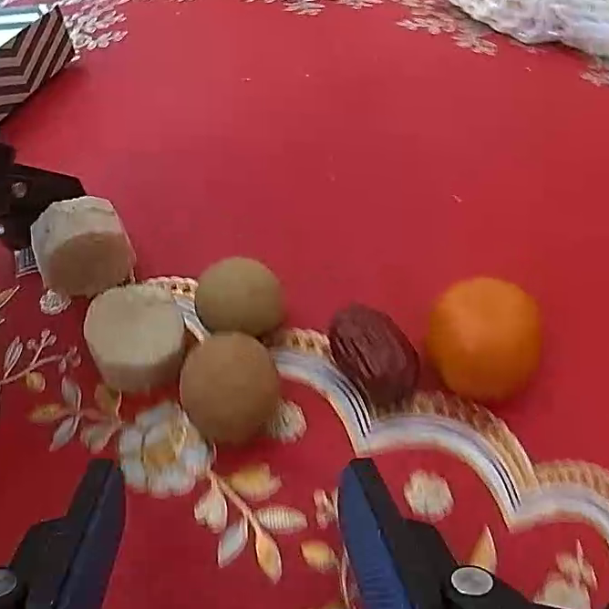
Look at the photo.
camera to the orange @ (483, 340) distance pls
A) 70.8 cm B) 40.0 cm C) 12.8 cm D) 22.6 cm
C

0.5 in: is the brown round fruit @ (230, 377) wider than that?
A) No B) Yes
B

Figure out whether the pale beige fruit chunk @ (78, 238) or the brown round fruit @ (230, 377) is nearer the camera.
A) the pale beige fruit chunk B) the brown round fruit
B

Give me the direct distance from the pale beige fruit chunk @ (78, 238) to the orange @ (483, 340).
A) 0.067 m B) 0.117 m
B

